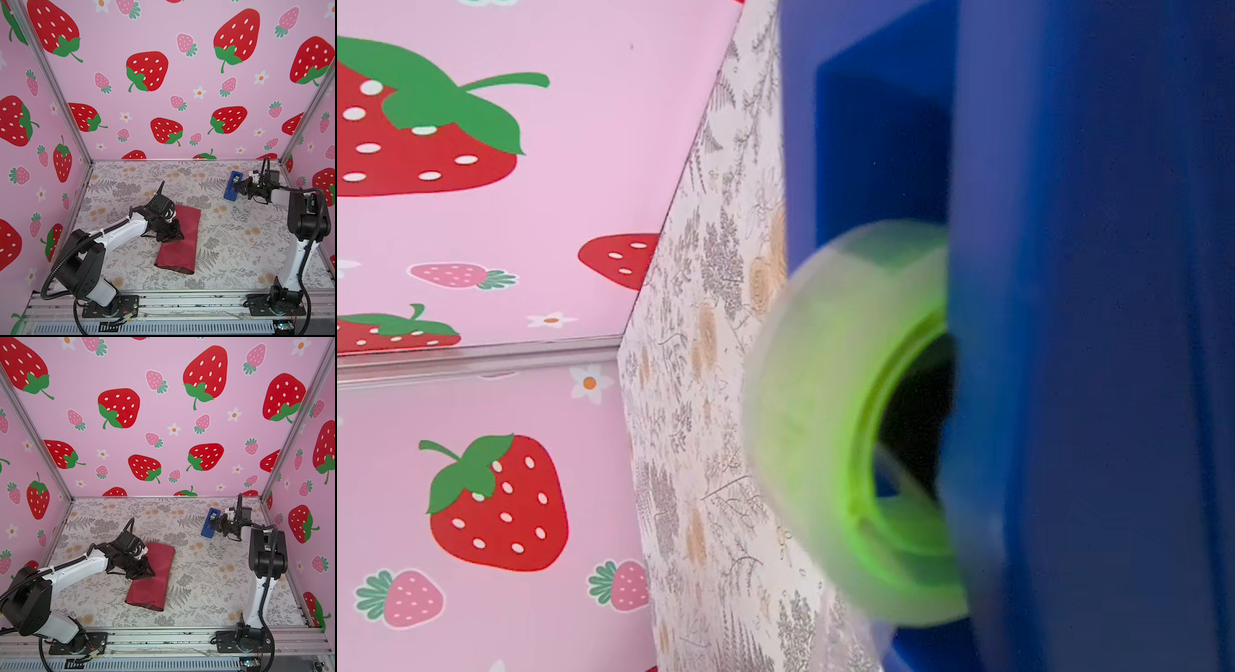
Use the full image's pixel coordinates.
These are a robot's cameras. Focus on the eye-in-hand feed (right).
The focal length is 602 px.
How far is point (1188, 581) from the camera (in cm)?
6.5
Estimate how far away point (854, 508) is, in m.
0.065
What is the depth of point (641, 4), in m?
0.321
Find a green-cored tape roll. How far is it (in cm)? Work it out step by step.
Pixel: (841, 424)
Endpoints: (842, 236), (860, 611)
Span in pixels = sqrt((860 - 842)^2 + (611 - 236)^2) = 375 px
Actual span: about 4.2 cm
Distance = focal length * actual span / span in pixels = 602 * 4.2 / 375 = 6.7 cm
